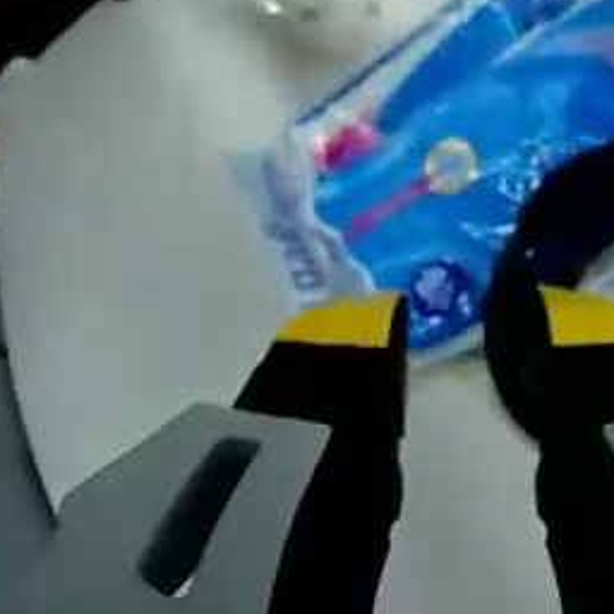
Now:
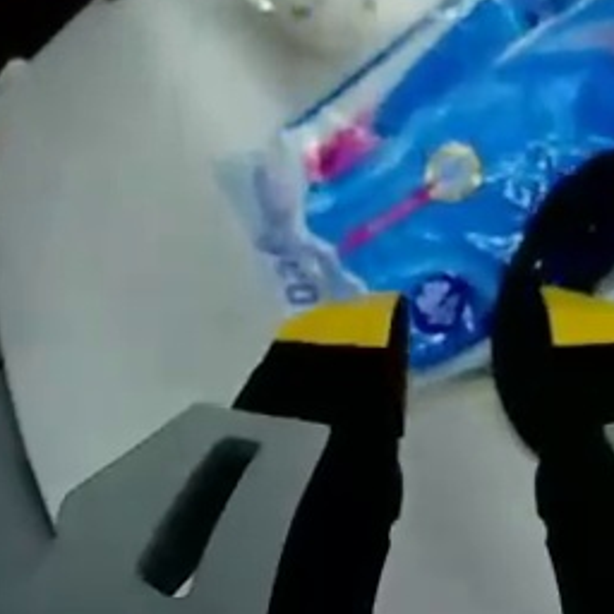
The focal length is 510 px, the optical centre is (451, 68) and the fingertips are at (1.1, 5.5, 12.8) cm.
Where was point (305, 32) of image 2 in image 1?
[313, 35]
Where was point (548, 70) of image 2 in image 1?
[542, 73]
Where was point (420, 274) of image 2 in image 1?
[419, 261]
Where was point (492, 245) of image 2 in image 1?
[487, 234]
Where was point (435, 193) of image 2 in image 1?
[434, 186]
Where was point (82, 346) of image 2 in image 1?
[87, 335]
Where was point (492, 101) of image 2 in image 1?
[489, 101]
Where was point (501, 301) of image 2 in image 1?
[494, 288]
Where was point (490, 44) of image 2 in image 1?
[488, 47]
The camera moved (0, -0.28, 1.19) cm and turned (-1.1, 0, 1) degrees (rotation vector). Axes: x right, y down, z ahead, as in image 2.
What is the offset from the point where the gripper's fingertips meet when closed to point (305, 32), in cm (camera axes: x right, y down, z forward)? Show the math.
In image 1: (313, 35)
Lens distortion: small
Without the rotation = (313, 35) rotated by (1.1, 0, -1) degrees = (312, 28)
Disparity in x = 312 − 305 = 7 px, too small to triangulate
Estimated depth ≈ 23.3 cm
Right of the camera ≈ -6.9 cm
Down from the camera ≈ -1.7 cm
From the fingertips = (right, down, depth) − fingertips = (-6.9, -1.7, 23.3) − (1.1, 5.5, 12.8) = (-8.0, -7.2, 10.5) cm
Between the fingers? no
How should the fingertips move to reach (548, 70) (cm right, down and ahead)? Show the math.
In image 1: (542, 73)
Lens distortion: small
Without the rotation = (542, 73) rotated by (1.1, 0, -1) degrees = (542, 62)
Disparity in y = 62 − 70 = -8 px, too small to triangulate
Estimated depth ≈ 15.7 cm
Right of the camera = (x − centre x) × depth ÷ focal length = (548 − 451) × 15.7 ÷ 510 = 3.0 cm
Down from the camera = (y − centre y) × depth ÷ focal length = (70 − 68) × 15.7 ÷ 510 = 0.1 cm
From the fingertips = (right, down, depth) − fingertips = (3.0, 0.1, 15.7) − (1.1, 5.5, 12.8) = (1.9, -5.4, 2.9) cm
Between the fingers? no
